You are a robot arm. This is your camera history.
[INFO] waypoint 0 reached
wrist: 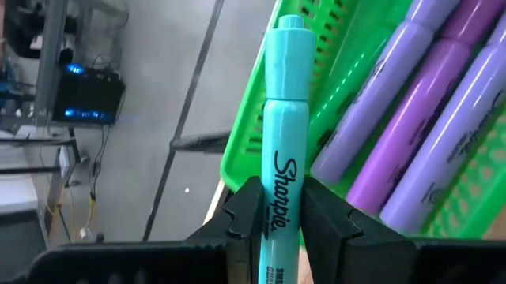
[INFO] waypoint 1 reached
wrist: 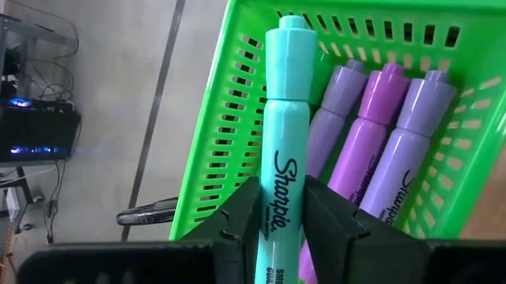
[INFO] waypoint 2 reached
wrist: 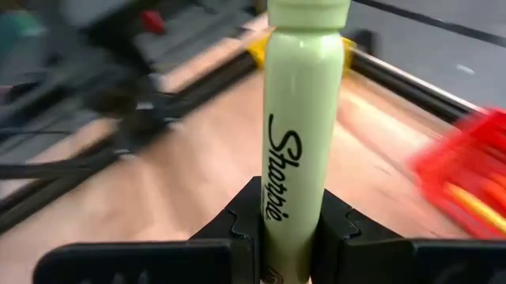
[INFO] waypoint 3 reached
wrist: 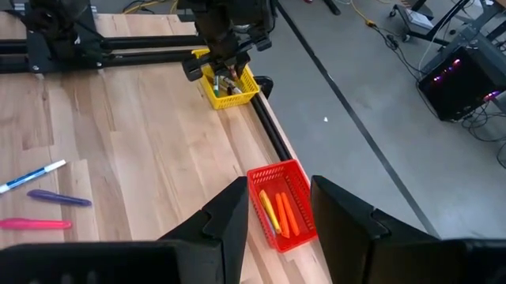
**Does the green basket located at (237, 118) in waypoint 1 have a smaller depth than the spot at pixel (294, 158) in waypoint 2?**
No

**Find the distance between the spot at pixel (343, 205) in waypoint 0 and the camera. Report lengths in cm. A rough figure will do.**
8 centimeters

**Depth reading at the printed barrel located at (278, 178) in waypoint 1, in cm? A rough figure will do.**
9 centimeters

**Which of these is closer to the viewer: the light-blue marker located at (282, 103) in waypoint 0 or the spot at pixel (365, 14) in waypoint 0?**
The light-blue marker located at (282, 103) in waypoint 0

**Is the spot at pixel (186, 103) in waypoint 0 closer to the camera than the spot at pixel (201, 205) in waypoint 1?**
No

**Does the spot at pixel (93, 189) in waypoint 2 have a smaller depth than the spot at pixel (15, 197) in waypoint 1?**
Yes

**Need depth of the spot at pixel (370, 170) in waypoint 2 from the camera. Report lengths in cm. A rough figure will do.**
32 centimeters

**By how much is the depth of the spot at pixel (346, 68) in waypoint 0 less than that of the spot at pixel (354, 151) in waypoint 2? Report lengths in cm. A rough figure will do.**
20 centimeters

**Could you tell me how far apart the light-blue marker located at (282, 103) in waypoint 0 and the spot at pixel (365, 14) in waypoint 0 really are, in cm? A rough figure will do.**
9 centimeters

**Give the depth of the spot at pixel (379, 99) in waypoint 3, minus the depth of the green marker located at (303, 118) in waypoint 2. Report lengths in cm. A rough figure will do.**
219 centimeters

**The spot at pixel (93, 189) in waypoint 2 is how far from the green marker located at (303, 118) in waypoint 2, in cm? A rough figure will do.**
53 centimeters

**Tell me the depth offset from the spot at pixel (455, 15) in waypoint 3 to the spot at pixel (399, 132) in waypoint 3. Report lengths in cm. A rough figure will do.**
-72 centimeters

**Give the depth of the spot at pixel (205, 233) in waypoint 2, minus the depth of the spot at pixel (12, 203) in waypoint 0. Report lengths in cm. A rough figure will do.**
-349 centimeters

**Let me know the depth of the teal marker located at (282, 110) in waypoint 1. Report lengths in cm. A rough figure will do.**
9 centimeters

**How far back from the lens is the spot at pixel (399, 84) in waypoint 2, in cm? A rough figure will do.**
37 centimeters

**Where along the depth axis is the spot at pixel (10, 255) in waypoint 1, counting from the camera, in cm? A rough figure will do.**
294 centimeters

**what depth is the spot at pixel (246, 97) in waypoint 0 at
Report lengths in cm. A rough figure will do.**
14 centimeters

